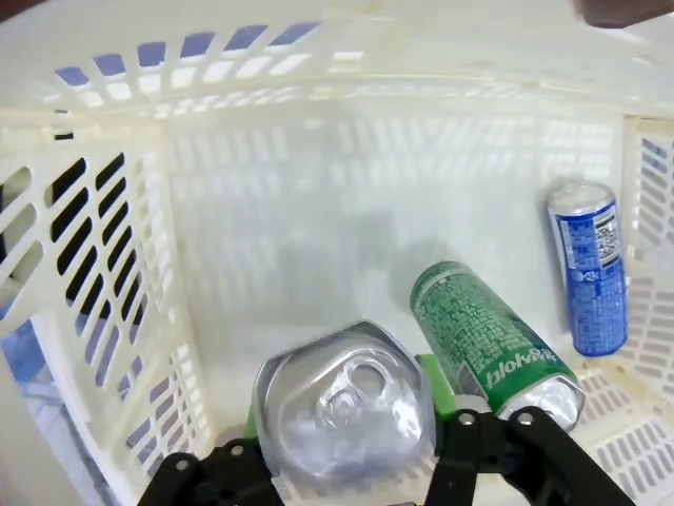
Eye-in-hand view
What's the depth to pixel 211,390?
It's roughly 26.1 centimeters from the lens.
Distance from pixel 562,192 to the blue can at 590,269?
Roughly 5.9 centimeters in a straight line.
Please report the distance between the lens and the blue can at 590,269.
22.7 centimeters or so.
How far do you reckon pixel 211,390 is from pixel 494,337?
Close to 20.1 centimeters.
